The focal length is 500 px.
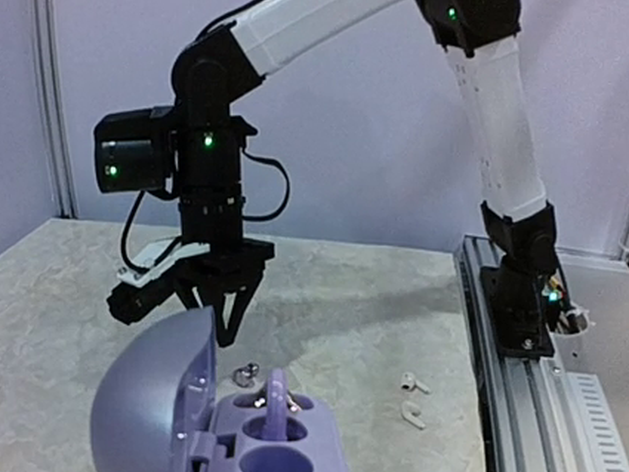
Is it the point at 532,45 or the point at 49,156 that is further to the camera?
the point at 49,156

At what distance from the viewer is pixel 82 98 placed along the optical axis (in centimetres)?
81.4

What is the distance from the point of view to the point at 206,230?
426 millimetres

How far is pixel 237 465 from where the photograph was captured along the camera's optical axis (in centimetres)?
7.9

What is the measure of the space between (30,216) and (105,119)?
1.721ft

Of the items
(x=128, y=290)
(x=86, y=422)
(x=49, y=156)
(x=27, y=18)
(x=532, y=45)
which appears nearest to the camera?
(x=128, y=290)

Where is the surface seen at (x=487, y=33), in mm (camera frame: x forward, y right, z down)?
(406, 154, -180)

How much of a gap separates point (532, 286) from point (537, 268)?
0.035 metres

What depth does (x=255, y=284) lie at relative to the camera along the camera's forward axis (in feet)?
1.512

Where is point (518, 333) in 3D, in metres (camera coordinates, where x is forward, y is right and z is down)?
(0.543, 0.237, 0.109)

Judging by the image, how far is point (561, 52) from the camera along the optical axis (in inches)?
25.84

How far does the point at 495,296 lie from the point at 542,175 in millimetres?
259

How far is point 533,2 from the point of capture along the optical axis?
63.6cm

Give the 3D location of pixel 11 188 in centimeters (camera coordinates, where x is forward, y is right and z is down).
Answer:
(74.3, -51.0, -8.8)

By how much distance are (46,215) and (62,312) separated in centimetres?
37.1

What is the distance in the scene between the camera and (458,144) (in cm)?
74.3

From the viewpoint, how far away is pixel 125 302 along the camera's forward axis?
37.5 centimetres

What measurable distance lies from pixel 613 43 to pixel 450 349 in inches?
20.54

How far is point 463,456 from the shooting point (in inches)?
15.46

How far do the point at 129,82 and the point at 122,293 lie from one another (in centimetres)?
53.8

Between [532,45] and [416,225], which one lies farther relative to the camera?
[416,225]

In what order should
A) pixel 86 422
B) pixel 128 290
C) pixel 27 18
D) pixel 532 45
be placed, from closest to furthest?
pixel 128 290 → pixel 86 422 → pixel 532 45 → pixel 27 18

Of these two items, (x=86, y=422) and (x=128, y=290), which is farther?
(x=86, y=422)
